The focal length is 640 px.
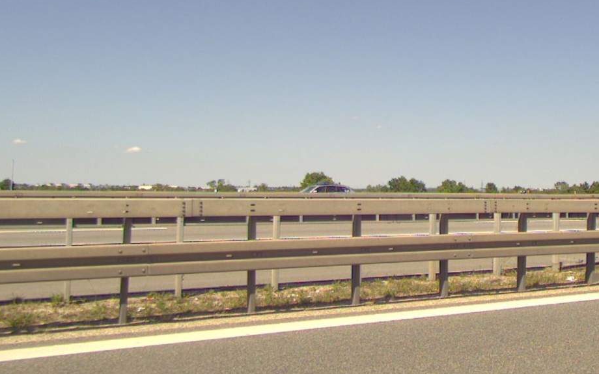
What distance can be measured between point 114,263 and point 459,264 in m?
7.28

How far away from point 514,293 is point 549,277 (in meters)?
2.41

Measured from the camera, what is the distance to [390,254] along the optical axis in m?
7.60

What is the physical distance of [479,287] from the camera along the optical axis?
27.7 feet

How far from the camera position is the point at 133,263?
21.2ft

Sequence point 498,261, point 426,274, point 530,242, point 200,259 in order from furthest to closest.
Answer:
point 498,261, point 426,274, point 530,242, point 200,259

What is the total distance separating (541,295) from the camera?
7.56 metres

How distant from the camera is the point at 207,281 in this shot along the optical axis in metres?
9.99

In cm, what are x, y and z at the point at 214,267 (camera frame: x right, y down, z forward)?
(-87, 80, 685)

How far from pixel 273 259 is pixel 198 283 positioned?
305cm

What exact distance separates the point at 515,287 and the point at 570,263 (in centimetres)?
354

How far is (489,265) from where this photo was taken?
35.4 feet

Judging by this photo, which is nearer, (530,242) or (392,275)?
(530,242)

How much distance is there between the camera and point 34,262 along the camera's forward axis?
6.19 metres

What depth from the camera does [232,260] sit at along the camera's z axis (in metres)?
6.84

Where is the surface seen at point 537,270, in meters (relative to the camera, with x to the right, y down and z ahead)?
(3.97, 1.34, 10.41)

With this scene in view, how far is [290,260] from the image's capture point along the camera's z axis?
23.3 ft

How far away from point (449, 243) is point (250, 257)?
264cm

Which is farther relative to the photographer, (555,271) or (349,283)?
(555,271)

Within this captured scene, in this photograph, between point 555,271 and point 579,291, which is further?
point 555,271

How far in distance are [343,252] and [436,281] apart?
1837 mm

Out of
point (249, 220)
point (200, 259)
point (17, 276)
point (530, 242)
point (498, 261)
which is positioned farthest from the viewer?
point (498, 261)

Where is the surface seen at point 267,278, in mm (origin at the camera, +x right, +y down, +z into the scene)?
(-418, 1214, 9005)
